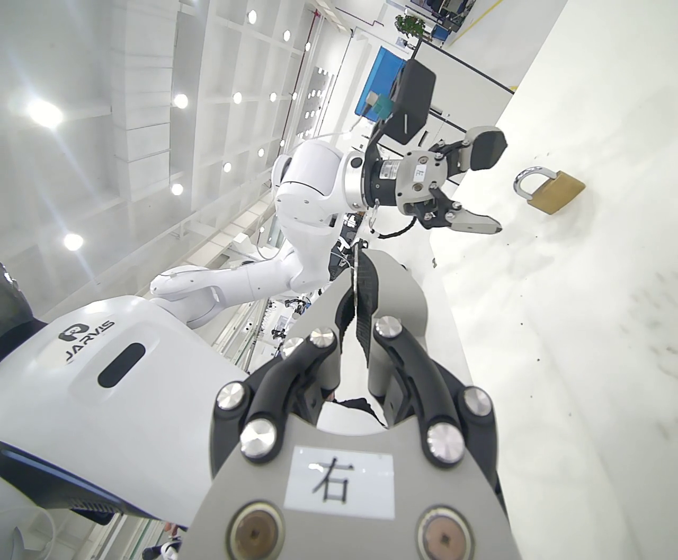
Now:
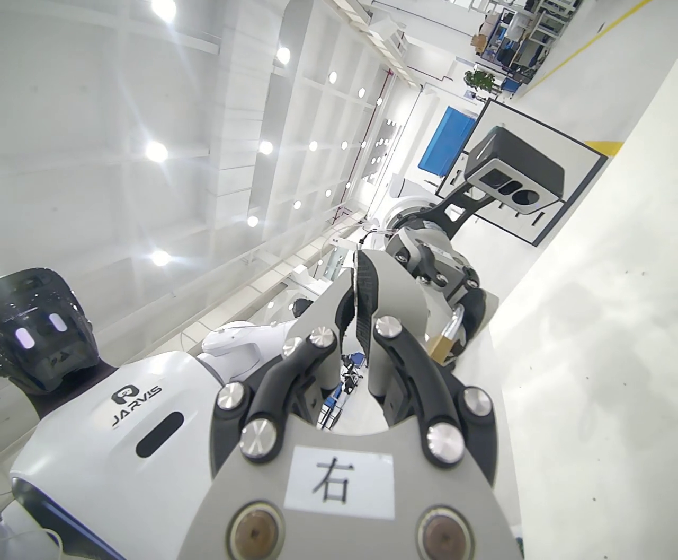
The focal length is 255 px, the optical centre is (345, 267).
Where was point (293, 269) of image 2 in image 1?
[233, 239]
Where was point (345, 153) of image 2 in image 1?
[274, 106]
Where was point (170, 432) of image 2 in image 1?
[132, 363]
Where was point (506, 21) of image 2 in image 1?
out of view
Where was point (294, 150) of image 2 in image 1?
[215, 104]
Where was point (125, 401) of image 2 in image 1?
[75, 337]
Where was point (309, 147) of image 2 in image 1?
[232, 99]
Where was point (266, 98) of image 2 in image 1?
[175, 41]
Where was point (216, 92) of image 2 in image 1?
[113, 35]
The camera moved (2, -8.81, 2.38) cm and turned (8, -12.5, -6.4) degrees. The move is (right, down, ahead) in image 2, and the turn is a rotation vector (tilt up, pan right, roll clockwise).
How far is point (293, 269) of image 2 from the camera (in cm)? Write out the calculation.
Match in image 1: (233, 239)
Lens distortion: small
Corrected for the turn = (233, 239) rotated by (-8, 12.5, 6.4) degrees = (297, 267)
Shift in x = 297 - 293 = 4 px, too small to triangulate
Depth ~ 614.3 cm
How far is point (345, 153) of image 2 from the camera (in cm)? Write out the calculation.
Match in image 1: (274, 106)
Lens distortion: small
Corrected for the turn = (274, 106) rotated by (-8, 12.5, 6.4) degrees = (349, 152)
Shift in x = 349 - 345 = 4 px, too small to triangulate
Depth ~ 620.4 cm
